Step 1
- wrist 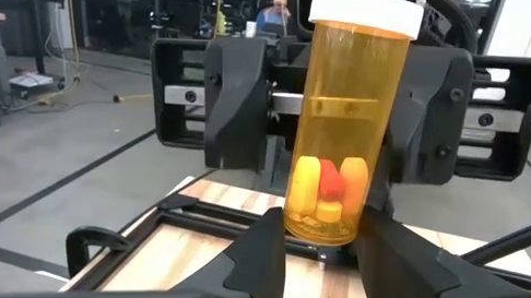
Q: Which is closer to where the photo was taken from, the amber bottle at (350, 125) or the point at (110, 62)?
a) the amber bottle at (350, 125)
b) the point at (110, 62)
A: a)
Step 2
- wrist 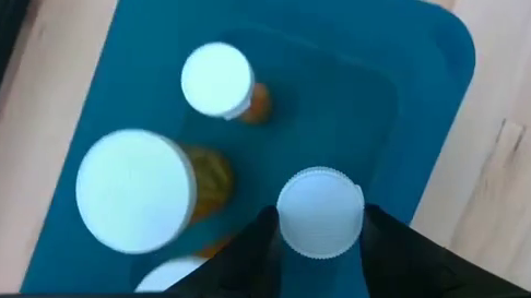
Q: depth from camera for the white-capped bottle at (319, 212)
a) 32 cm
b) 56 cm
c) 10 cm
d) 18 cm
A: c)
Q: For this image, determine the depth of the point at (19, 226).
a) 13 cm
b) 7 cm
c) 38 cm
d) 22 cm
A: d)
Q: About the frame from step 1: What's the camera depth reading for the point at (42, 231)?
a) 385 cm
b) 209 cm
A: b)
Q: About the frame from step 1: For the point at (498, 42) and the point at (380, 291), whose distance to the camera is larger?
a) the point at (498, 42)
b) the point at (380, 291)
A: a)
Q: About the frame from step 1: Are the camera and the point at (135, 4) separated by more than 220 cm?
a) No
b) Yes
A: b)
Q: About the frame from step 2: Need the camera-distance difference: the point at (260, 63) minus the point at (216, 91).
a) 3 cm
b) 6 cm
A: b)
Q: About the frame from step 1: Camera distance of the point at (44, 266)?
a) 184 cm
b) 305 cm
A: a)
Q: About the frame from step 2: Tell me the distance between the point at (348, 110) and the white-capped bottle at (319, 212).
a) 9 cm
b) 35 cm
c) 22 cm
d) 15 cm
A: a)
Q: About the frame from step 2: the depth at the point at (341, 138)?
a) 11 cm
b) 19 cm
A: b)
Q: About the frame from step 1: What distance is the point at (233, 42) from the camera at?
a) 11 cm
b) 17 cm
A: b)
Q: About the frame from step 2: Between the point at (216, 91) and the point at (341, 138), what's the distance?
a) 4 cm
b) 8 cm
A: b)
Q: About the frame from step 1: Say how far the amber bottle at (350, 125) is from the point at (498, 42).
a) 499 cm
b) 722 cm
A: a)
